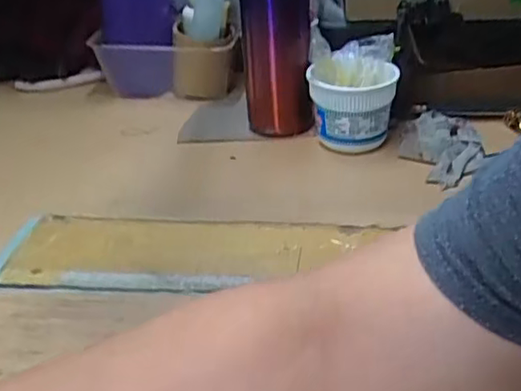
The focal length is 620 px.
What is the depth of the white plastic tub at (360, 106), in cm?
65.6
